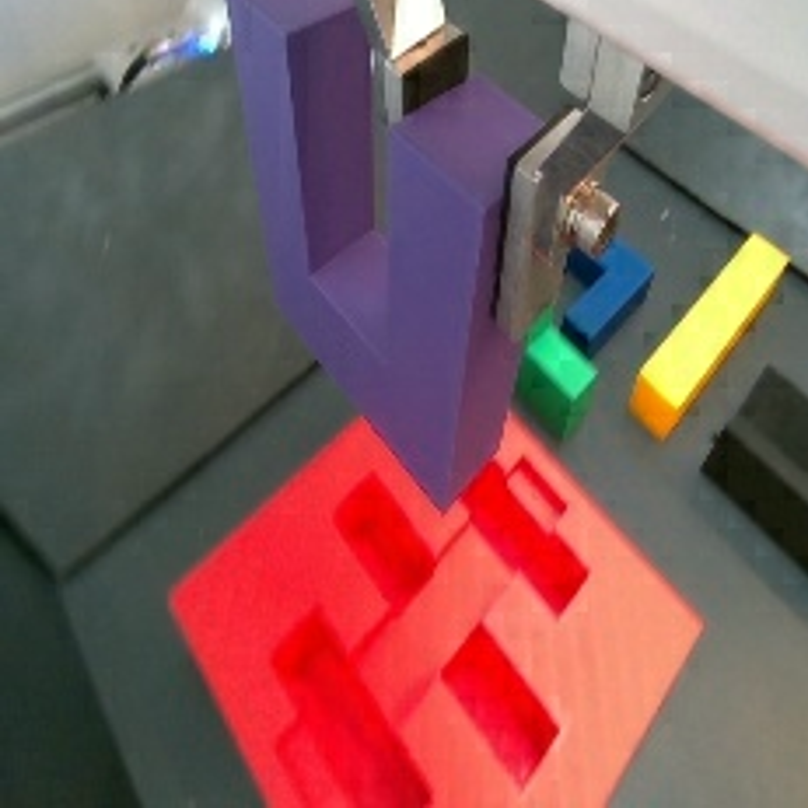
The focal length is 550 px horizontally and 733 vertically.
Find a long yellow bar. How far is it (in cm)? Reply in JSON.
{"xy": [676, 376], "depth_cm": 44.3}
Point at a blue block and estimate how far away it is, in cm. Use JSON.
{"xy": [617, 281], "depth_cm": 50.4}
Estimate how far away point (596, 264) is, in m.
0.522
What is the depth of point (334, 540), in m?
0.349
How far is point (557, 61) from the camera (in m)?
0.618
